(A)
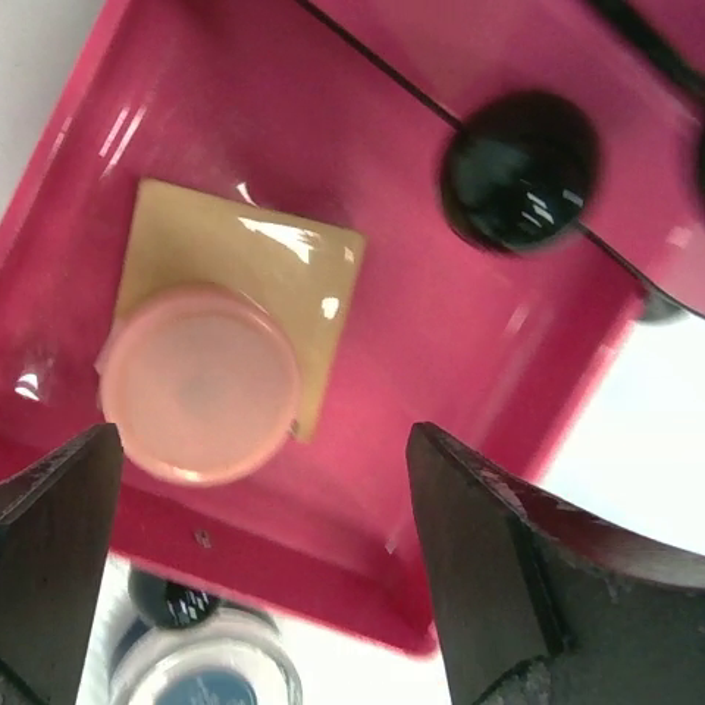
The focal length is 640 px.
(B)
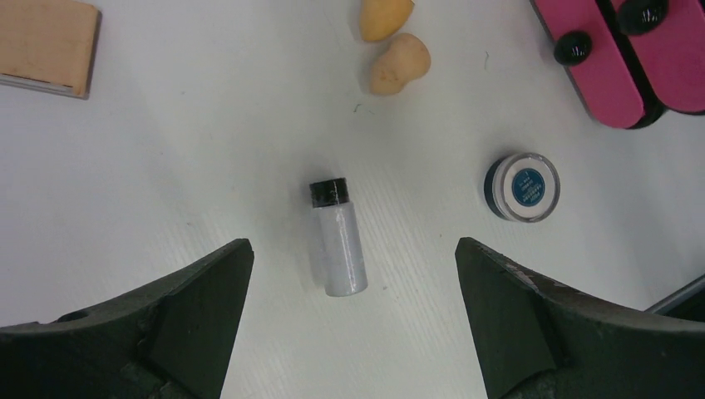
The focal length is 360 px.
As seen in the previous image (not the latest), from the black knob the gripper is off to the left.
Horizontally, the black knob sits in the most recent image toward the right.
